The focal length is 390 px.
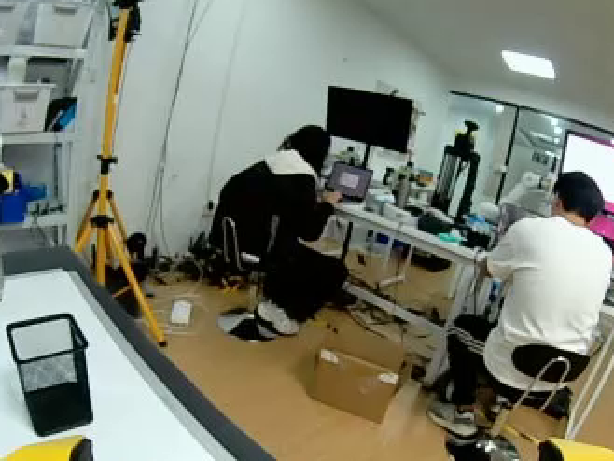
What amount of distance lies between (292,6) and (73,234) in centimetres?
258.9

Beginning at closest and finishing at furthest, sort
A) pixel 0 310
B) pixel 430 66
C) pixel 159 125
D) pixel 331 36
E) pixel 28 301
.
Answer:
pixel 0 310 < pixel 28 301 < pixel 159 125 < pixel 331 36 < pixel 430 66

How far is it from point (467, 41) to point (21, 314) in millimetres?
4816

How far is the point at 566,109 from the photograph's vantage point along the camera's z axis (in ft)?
15.032

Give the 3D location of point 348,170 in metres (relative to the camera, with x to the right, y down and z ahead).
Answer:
(0.242, -0.358, 2.326)

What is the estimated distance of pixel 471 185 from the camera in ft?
14.332

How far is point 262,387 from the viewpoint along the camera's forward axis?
1675 millimetres

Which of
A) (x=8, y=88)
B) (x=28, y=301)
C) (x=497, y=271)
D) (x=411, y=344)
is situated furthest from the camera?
(x=411, y=344)

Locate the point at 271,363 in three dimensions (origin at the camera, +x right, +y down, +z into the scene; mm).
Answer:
(-179, 654, 1871)

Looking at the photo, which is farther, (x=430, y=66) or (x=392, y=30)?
(x=430, y=66)

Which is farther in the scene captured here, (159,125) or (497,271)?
(159,125)

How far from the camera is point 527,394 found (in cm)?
113.4

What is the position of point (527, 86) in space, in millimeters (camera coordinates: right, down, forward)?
(3097, -2144, 4743)

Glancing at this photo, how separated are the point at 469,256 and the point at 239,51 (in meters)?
2.339

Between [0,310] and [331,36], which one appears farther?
[331,36]

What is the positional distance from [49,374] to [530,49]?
4.669 m

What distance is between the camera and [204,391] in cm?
156.7

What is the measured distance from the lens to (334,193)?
2177mm

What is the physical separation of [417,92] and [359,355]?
4.126 meters

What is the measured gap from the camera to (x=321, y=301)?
7.484ft

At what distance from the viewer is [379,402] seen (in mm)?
1500

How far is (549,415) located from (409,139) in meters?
1.867

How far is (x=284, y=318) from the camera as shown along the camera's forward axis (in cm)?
214.9
